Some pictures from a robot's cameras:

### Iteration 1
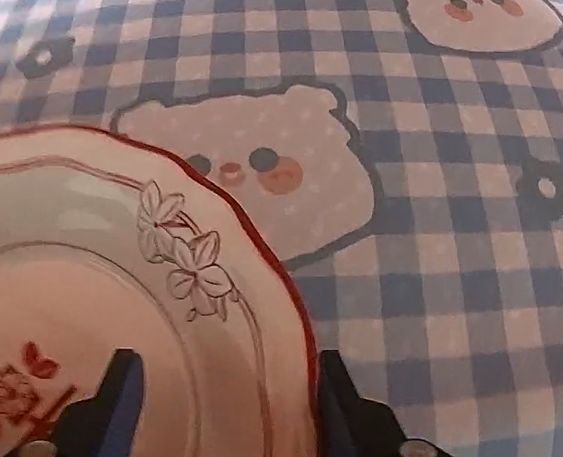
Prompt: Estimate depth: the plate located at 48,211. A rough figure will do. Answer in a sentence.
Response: The distance from the camera to the plate located at 48,211 is 13 centimeters.


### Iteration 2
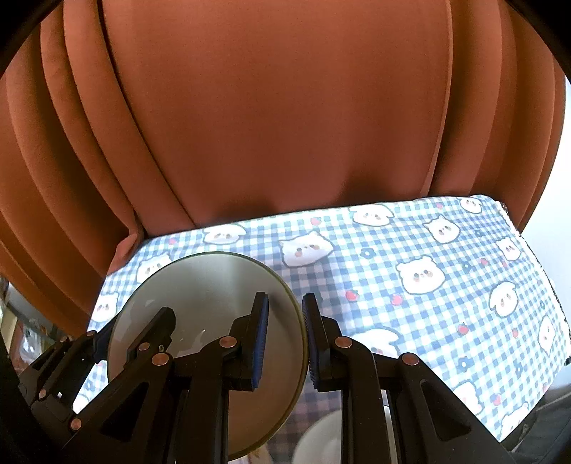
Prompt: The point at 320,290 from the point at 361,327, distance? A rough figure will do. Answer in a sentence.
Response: The direct distance between the point at 320,290 and the point at 361,327 works out to 9 centimeters.

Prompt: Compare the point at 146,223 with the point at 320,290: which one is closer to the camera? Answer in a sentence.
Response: Of the point at 146,223 and the point at 320,290, nearest the camera position is the point at 320,290.

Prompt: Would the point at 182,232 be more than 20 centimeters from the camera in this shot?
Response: Yes

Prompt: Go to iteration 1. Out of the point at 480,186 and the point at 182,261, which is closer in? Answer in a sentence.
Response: Of the point at 480,186 and the point at 182,261, the one in front from the camera's view is the point at 182,261.

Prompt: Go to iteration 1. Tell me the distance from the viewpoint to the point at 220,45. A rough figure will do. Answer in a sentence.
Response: The point at 220,45 sits 19 centimeters from the camera.

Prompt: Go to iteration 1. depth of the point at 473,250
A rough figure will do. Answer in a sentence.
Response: The estimated depth of the point at 473,250 from the camera is 16 centimeters.

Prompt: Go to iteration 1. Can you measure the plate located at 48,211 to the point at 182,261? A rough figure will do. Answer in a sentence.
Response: The plate located at 48,211 and the point at 182,261 are 5 centimeters apart.

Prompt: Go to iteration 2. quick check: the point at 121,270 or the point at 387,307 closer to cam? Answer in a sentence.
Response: Measured from the camera, the closer of the point at 121,270 and the point at 387,307 is the point at 387,307.

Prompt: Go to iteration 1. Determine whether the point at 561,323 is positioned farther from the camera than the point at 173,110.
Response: No

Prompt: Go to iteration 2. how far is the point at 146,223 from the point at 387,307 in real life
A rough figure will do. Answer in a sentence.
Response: The real-world distance between the point at 387,307 and the point at 146,223 is approximately 53 centimeters.

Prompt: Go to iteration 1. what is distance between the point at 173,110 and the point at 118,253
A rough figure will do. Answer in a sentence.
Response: The distance separating the point at 173,110 and the point at 118,253 is roughly 7 centimeters.

